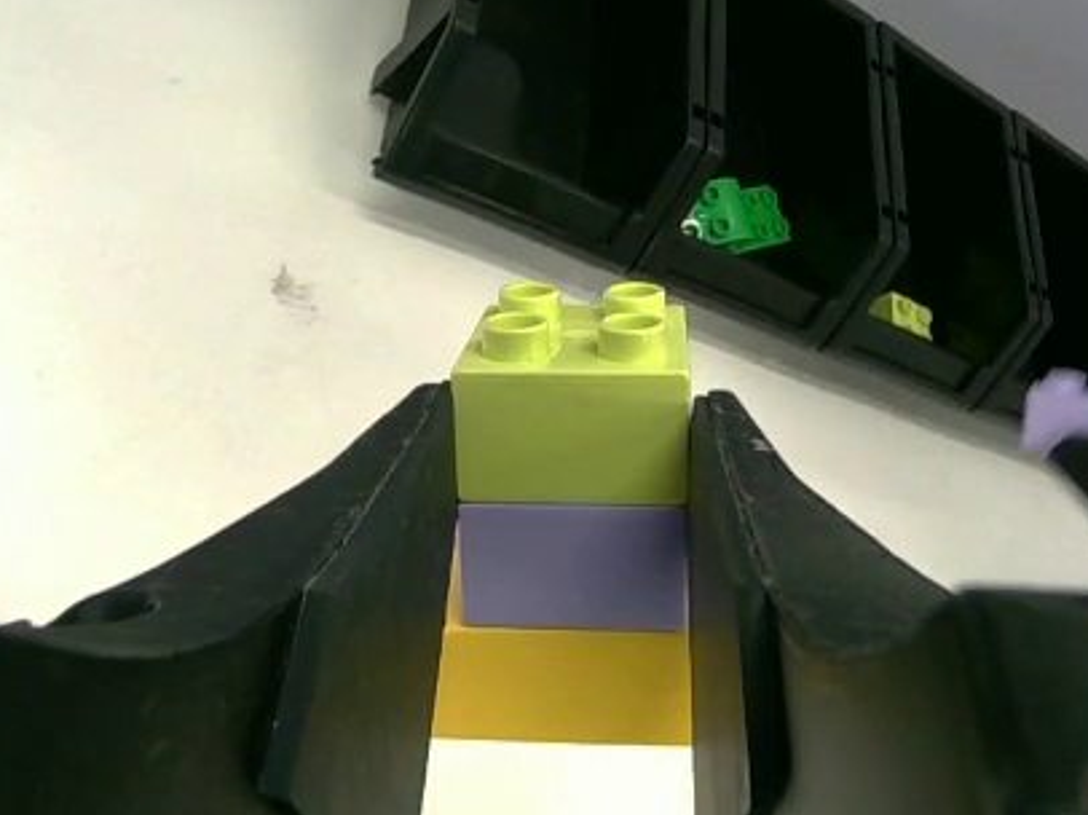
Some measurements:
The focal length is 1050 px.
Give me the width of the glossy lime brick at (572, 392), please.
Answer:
approximately 3.0 centimeters
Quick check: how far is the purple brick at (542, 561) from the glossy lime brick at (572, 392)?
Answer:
approximately 2.4 centimeters
